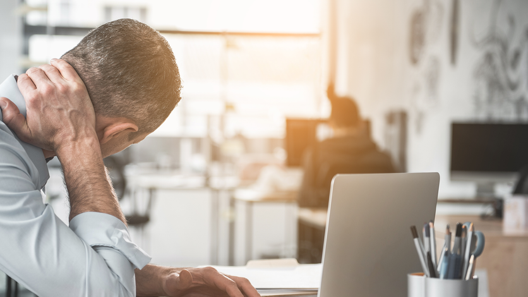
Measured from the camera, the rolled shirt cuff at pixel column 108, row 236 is 1.144m away.
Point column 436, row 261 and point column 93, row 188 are 0.520m apart.
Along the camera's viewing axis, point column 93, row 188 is 1.192m out.
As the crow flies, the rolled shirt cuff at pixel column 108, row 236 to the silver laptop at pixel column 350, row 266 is 0.356m.
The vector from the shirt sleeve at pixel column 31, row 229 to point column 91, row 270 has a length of 0.102m.
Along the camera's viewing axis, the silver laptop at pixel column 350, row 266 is 1.039m out.
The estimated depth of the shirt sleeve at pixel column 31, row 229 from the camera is 1.069m.
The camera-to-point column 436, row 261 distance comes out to 0.991m.
